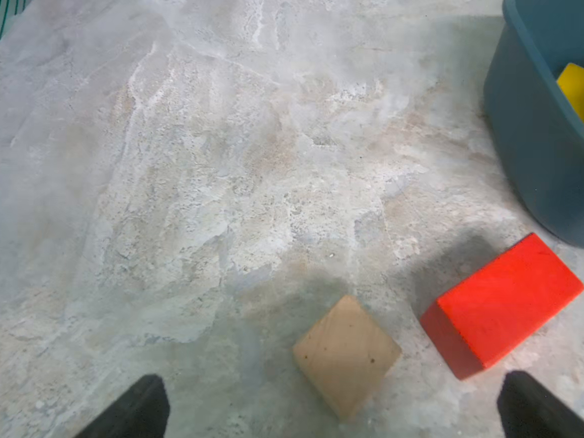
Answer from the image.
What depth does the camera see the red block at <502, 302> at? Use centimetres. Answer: Close to 12.9 cm.
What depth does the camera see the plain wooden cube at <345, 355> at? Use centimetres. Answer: Close to 11.9 cm.
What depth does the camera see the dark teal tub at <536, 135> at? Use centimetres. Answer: Close to 16.1 cm.
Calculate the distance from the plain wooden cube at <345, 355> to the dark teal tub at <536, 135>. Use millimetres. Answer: I get 128 mm.
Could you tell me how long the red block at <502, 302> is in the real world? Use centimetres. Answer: My estimate is 6.1 cm.
